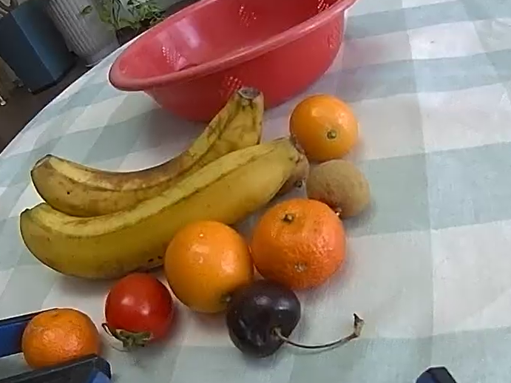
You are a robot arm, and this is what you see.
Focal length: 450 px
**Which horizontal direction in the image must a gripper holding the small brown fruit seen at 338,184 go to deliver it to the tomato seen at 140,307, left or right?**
left

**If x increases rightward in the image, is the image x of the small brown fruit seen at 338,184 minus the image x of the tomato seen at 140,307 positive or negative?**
positive

